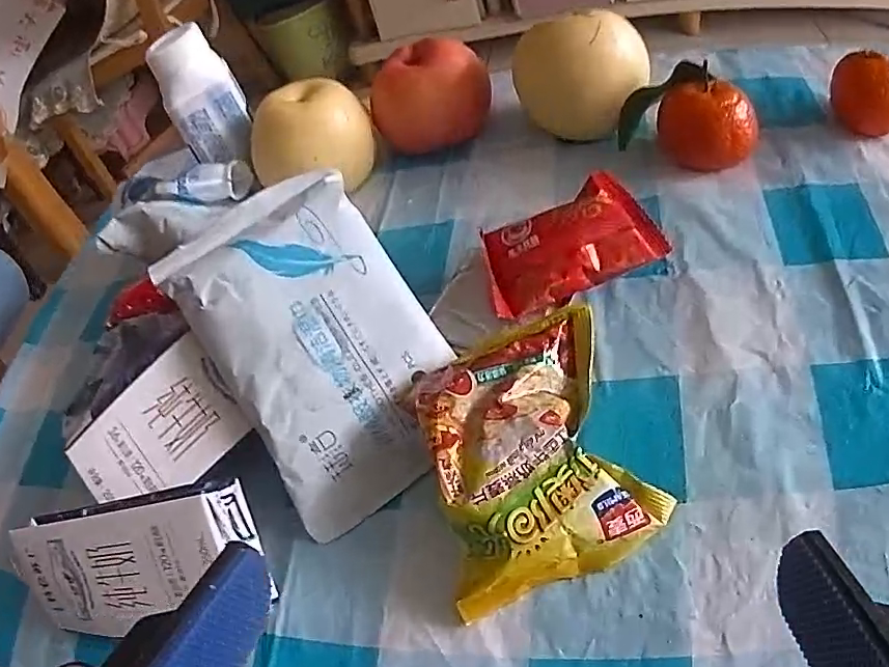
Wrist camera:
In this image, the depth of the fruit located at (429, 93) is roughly 0.349 meters.
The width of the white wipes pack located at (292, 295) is 0.083 meters.
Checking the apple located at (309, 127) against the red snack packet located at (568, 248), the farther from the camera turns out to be the apple.
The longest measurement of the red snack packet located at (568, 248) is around 0.076 meters.
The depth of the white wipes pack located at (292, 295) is 0.243 meters.
